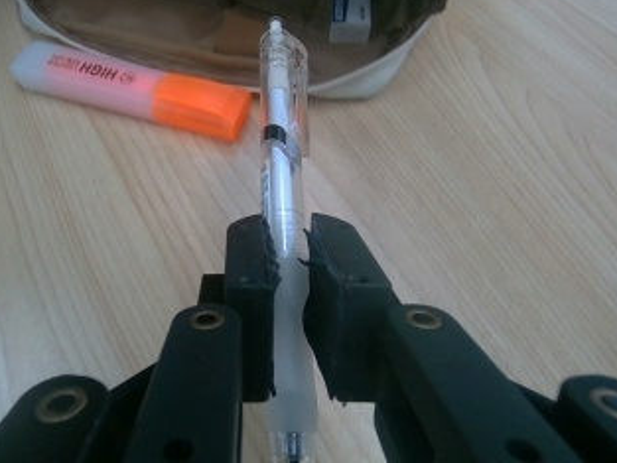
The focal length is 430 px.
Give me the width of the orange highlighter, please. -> About 0.023 m
